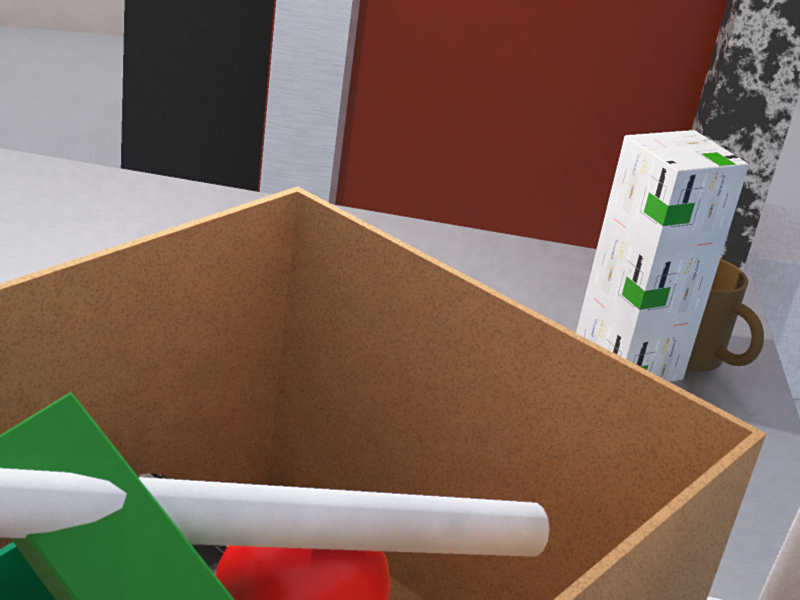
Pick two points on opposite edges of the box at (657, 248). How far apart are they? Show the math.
Physical span ≈ 9.3 cm
Edge pixels: (601, 231), (716, 266)
Apparent span = √((716 - 601)² + (266 - 231)²) = 120 px
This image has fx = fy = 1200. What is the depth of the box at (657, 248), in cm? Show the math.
Distance from the camera = focal length · physical span / apparent span = 1200 · 9.3 / 120 = 93.0 cm
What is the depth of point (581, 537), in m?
0.62
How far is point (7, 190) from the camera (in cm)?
111.6
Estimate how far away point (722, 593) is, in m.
0.77
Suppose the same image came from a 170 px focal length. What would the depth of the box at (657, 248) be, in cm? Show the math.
Distance from the camera = focal length · physical span / apparent span = 170 · 9.3 / 120 = 13.2 cm
